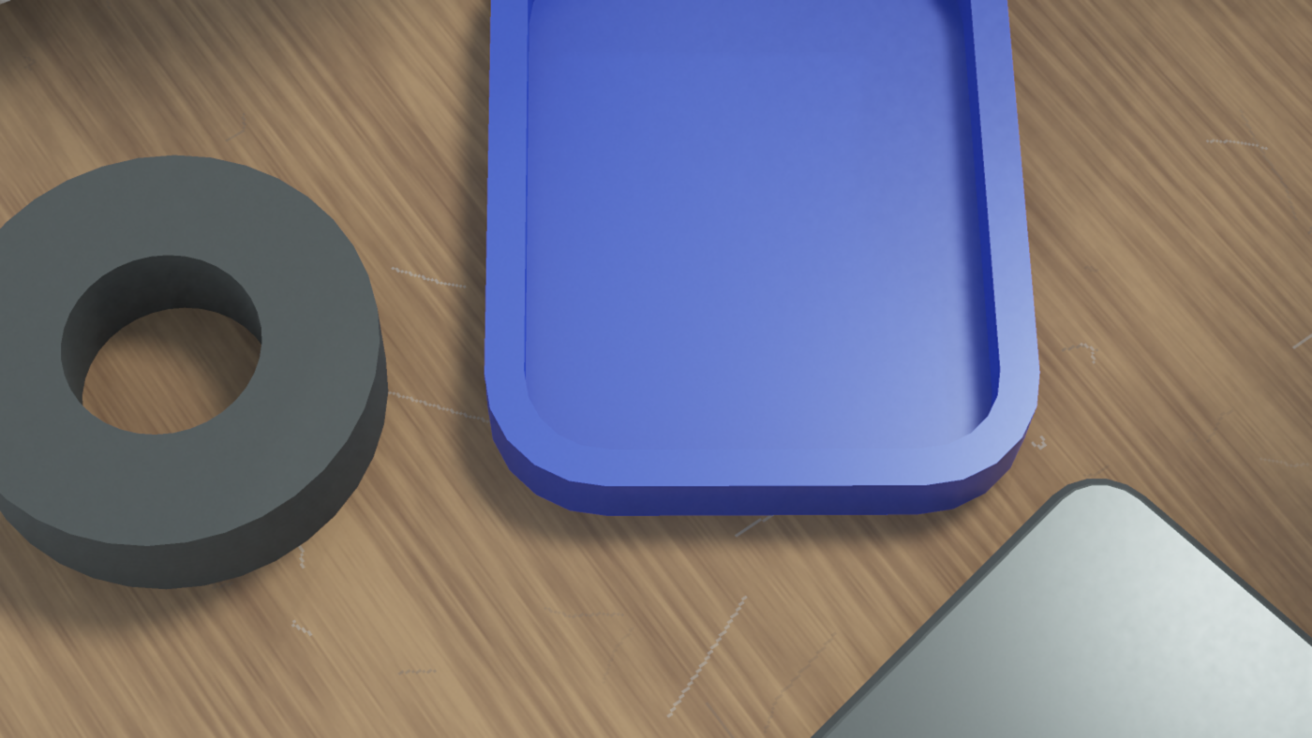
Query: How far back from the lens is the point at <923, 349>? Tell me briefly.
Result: Maybe 16.7 inches.
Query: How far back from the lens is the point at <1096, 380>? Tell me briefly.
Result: Maybe 16.8 inches.
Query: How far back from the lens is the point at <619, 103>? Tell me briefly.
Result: Maybe 17.5 inches.
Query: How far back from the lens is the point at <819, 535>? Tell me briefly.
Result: Maybe 16.2 inches.
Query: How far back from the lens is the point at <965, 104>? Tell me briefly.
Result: Maybe 17.5 inches.
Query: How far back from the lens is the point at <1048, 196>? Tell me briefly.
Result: Maybe 17.4 inches.
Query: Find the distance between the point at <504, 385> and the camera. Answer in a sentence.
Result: It's roughly 16.1 inches from the lens.
